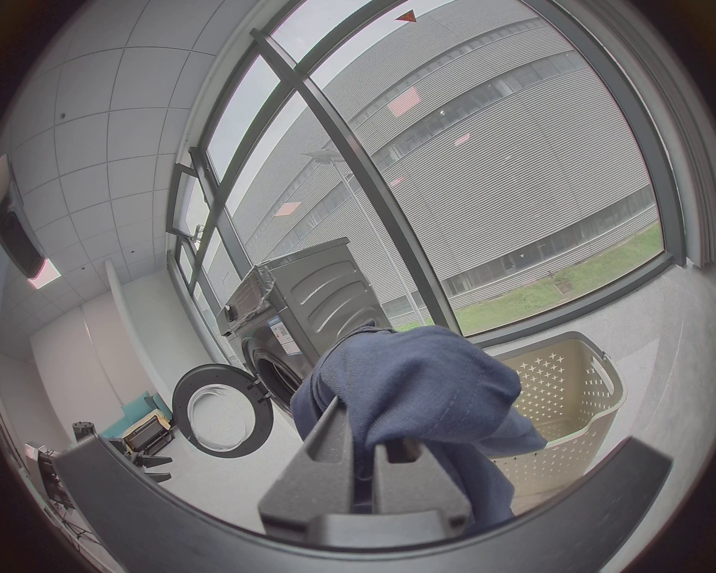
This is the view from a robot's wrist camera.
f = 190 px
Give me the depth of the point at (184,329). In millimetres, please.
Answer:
That's 3067 mm.
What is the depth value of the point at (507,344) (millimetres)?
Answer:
Its depth is about 821 mm.
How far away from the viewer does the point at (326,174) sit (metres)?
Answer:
Maybe 1.045 m.
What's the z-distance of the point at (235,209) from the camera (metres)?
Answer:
The depth is 1.627 m.
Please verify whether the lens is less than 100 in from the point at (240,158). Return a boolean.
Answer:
True
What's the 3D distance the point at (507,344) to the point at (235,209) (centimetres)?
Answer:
approx 238.3 cm
